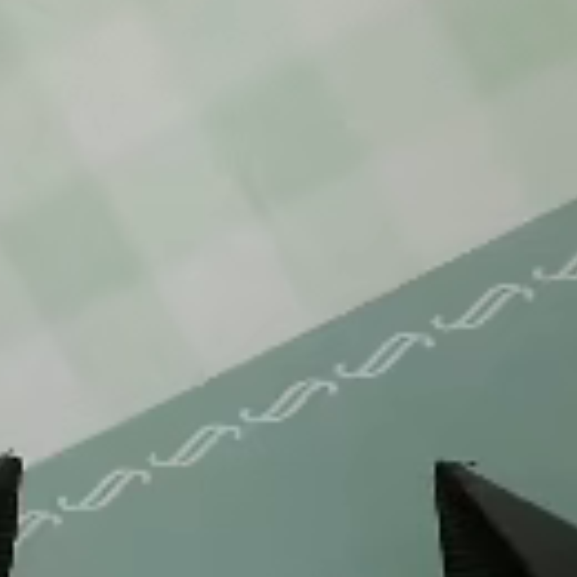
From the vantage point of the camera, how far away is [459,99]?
1.085 feet

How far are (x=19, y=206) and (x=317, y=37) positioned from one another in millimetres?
107

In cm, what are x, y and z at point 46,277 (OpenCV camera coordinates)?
(-7.8, -0.4, 34.1)

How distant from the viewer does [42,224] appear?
0.338 m

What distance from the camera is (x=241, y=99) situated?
331mm

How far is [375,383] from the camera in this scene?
344 mm

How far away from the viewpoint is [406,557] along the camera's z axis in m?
0.353

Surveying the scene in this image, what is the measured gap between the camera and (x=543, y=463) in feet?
1.137

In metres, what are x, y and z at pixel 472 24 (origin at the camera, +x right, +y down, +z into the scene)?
(0.055, -0.080, 0.328)

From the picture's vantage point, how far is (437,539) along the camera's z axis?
0.351m

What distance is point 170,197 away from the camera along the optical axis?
0.336 meters

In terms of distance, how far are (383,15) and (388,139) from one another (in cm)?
3.7

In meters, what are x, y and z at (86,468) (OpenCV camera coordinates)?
(-0.067, 0.060, 0.350)

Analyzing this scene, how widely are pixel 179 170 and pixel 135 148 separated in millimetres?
15

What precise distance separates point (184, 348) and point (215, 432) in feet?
0.098

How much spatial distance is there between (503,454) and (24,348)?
0.523ft

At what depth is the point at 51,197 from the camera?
0.337 metres
